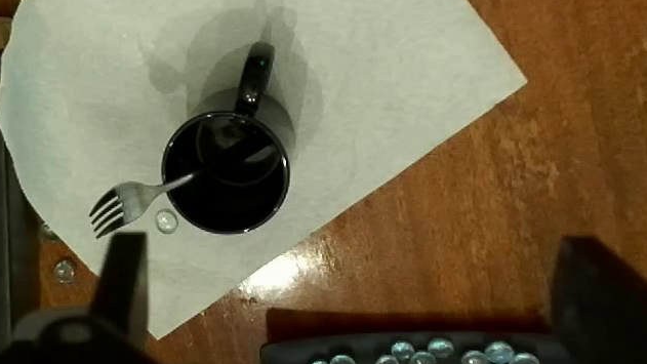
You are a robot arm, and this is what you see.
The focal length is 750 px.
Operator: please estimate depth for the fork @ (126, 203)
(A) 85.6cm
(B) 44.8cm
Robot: B
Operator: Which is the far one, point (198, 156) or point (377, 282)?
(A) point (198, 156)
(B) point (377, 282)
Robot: B
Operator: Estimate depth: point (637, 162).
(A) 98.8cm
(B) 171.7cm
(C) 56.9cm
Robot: C
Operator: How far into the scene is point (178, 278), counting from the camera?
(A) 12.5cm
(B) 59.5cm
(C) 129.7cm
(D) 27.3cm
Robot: B
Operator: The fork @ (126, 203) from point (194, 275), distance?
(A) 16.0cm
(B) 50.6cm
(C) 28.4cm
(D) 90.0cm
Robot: A
